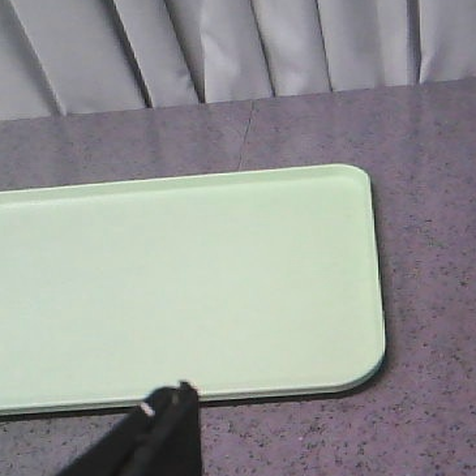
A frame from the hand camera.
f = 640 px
does the tray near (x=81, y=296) fall within 30 inches of gripper tips
yes
